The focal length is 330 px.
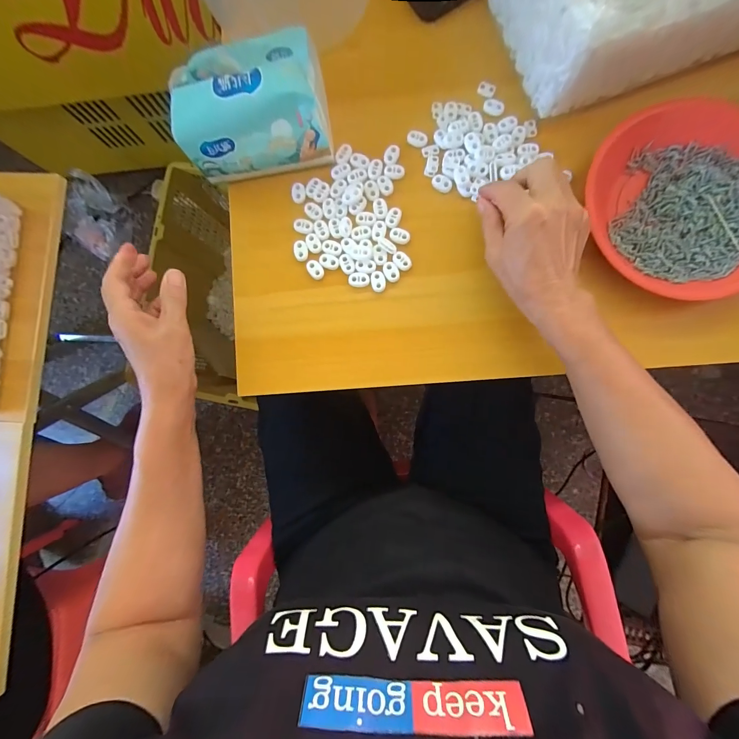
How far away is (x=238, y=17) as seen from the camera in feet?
1.206

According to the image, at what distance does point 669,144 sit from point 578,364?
269 millimetres

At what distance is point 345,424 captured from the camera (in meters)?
0.483

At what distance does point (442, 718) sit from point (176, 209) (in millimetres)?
883

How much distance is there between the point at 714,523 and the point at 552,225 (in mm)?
253

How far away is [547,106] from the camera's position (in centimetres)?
33.1

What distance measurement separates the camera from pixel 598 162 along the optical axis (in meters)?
0.329

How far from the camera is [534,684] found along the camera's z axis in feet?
0.547

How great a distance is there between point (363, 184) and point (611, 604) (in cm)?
53.0

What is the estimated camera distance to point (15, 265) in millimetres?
388

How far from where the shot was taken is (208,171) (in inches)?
13.81

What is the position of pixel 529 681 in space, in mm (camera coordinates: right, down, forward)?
(81, 159, 169)

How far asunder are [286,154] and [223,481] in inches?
32.06

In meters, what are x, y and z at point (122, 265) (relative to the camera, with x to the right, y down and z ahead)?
(-0.236, -0.100, 0.318)

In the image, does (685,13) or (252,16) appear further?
(252,16)

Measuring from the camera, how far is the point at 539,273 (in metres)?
0.285

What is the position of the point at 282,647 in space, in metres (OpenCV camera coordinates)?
(-0.050, 0.157, 0.188)

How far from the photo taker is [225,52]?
0.321 meters

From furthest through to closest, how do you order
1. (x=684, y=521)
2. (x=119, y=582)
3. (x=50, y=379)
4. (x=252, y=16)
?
(x=50, y=379) → (x=252, y=16) → (x=119, y=582) → (x=684, y=521)

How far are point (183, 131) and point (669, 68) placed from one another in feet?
1.561

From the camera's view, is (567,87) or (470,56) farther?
(470,56)

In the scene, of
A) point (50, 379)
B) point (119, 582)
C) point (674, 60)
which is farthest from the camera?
point (50, 379)
